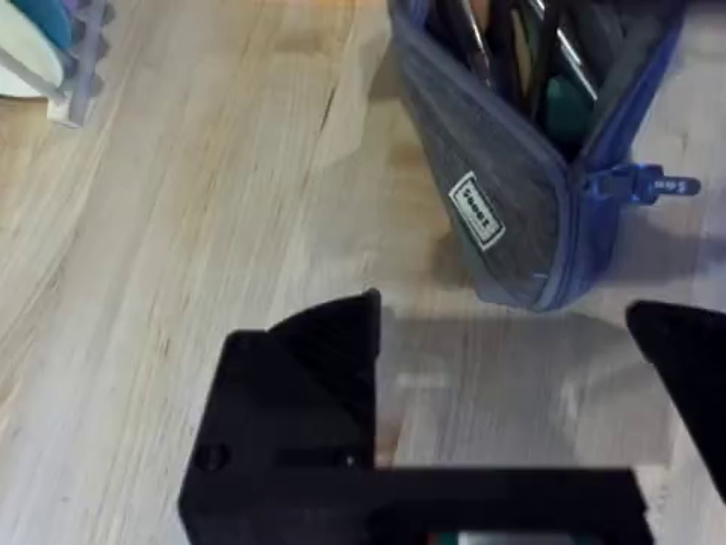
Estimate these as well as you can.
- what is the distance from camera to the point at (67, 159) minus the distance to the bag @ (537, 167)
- Around 13.4 centimeters
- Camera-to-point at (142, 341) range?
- Around 33.5 centimeters
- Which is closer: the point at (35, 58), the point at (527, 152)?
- The point at (527, 152)
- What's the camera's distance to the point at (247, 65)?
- Around 36.4 centimeters
